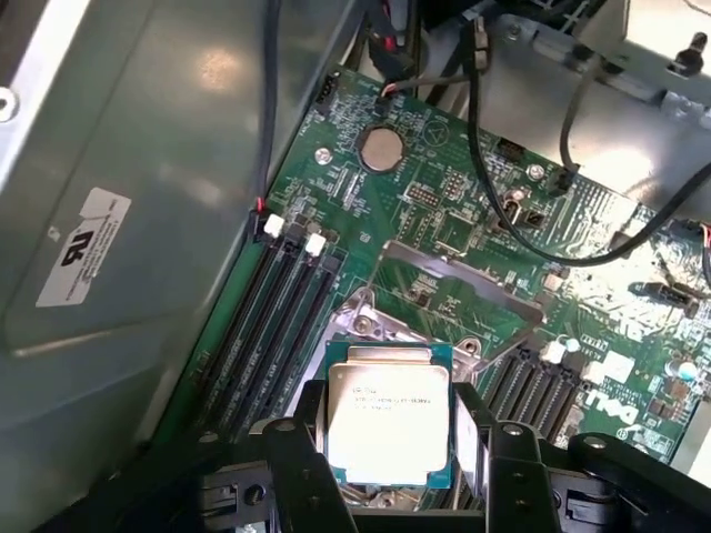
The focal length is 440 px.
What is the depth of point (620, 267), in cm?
20.5
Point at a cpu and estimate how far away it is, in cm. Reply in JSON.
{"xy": [386, 426], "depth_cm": 13.8}
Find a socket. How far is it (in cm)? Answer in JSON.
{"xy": [372, 331], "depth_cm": 20.5}
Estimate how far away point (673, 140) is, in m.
0.218
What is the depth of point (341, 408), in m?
0.139
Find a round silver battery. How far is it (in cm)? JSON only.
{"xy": [381, 147], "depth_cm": 20.5}
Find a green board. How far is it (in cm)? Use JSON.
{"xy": [446, 188], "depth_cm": 20.9}
